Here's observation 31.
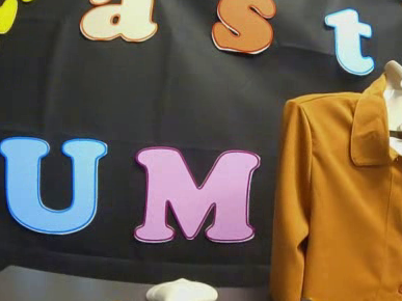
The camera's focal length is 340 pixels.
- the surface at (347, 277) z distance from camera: 461 mm
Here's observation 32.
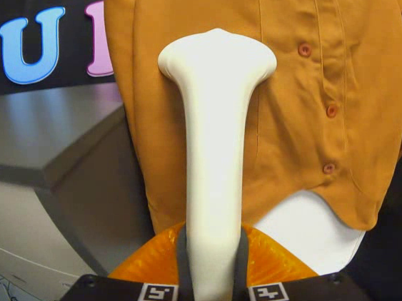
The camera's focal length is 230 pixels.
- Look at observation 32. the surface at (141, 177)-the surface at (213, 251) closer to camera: The surface at (213, 251)
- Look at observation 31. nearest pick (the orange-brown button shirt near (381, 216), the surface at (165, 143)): The orange-brown button shirt near (381, 216)
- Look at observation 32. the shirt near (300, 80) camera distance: 242 mm
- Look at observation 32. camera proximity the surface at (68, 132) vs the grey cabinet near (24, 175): The grey cabinet near (24, 175)
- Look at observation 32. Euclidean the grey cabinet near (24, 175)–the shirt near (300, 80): 283 mm
